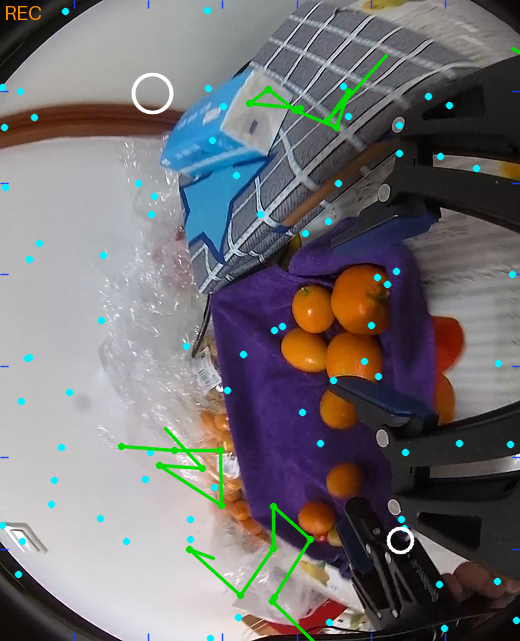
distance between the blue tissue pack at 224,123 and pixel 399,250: 0.162 metres.
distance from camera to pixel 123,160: 0.350 metres.
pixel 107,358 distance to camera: 0.327 metres.
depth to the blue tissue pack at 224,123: 0.149 metres.
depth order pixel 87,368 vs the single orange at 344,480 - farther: Pixel 87,368.
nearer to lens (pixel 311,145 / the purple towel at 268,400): Pixel 311,145.
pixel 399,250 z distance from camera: 0.124 metres.
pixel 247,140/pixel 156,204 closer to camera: Pixel 247,140.
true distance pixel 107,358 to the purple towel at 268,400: 0.271 metres.
